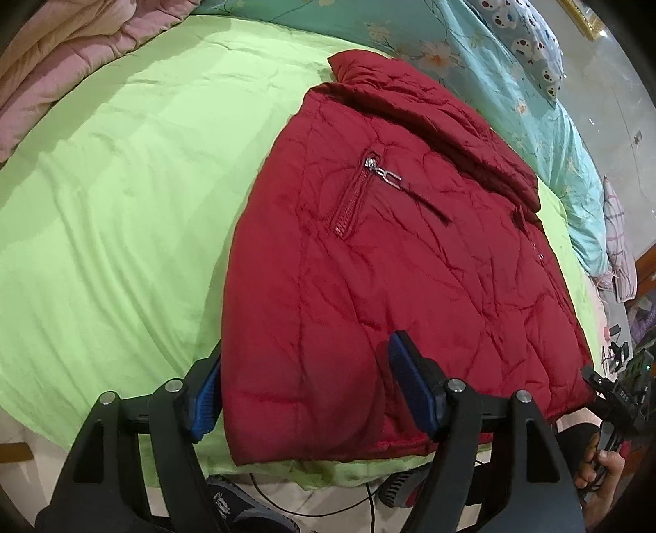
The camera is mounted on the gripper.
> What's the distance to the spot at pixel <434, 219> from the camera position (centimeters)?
about 20.6 centimeters
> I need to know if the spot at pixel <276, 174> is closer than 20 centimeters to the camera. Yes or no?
yes
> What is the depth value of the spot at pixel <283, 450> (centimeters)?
about 7.9 centimeters
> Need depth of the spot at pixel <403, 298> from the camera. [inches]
about 5.2 inches
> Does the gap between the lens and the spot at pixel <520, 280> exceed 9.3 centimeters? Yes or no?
yes
